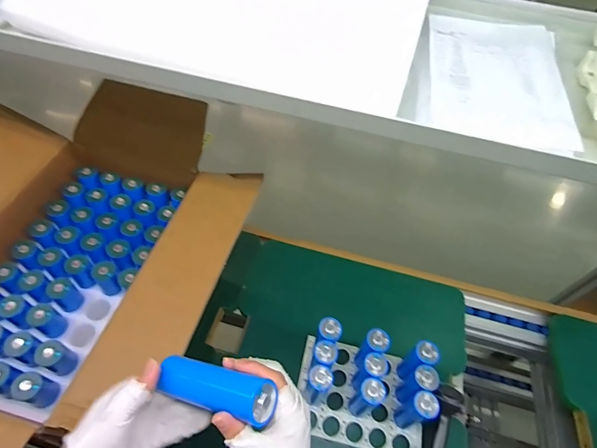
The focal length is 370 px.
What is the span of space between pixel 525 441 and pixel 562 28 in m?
1.154

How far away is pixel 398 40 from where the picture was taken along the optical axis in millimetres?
485

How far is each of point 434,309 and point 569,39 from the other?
58.7cm

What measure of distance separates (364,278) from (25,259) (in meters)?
0.712

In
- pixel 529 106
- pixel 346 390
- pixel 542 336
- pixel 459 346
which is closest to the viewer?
pixel 529 106

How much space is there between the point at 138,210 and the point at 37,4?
373 mm

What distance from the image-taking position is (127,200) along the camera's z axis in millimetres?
748

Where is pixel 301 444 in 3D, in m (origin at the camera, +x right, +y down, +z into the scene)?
(0.003, 0.205, 0.343)

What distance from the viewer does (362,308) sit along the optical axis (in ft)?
2.969

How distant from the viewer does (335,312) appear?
0.913 metres

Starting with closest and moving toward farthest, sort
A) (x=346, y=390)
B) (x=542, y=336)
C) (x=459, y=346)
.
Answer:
(x=346, y=390) → (x=459, y=346) → (x=542, y=336)

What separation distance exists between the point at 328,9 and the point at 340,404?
0.668 meters

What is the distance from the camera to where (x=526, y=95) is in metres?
0.414

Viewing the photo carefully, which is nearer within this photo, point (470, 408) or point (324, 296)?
point (324, 296)

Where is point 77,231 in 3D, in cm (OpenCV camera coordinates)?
(-42.4, 1.5, 70.7)

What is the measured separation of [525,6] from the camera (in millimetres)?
498

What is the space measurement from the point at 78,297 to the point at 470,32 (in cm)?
76.0

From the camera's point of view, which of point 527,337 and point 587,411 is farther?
point 527,337

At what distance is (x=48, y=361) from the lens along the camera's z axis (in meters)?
0.564

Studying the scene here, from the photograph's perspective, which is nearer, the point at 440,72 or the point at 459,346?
the point at 440,72

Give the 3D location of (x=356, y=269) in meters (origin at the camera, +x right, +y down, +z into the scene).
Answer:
(0.146, 0.114, 0.931)

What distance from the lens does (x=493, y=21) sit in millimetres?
473

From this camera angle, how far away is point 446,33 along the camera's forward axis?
1.525 ft
